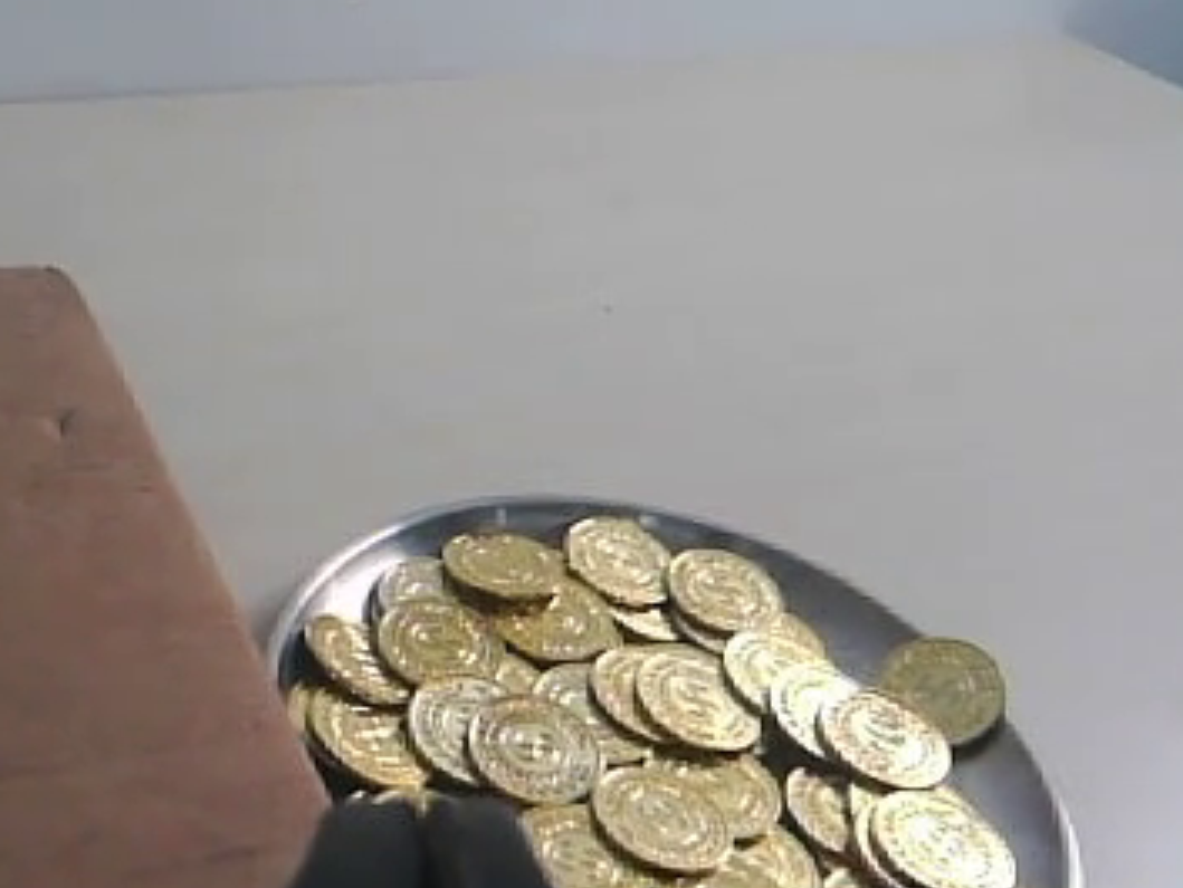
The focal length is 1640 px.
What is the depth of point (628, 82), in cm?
86.8
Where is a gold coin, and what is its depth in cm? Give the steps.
Position in the image: (534, 748)
Endpoints: (470, 750), (598, 750)
Apparent size = 598 − 470 = 128 px
Actual size ≈ 3.3 cm
Distance from the camera = focal length × actual size ÷ apparent size = 1640 × 3.3 ÷ 128 = 42.3 cm
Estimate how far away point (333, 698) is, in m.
0.408
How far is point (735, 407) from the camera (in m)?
0.591
